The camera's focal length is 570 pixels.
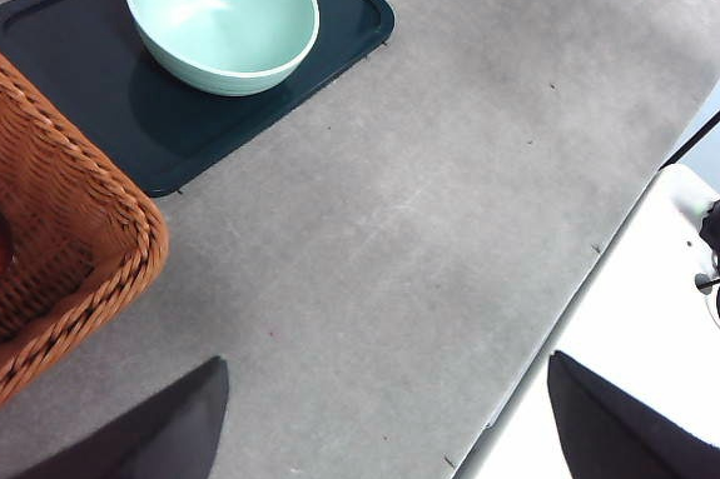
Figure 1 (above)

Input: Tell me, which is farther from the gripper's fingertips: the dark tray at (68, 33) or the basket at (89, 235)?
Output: the dark tray
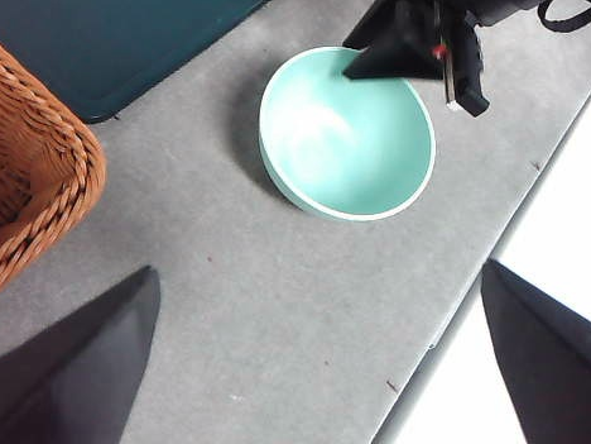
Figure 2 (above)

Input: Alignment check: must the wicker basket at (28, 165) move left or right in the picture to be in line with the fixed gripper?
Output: right
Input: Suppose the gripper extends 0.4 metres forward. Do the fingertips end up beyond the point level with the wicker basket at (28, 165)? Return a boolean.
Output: true
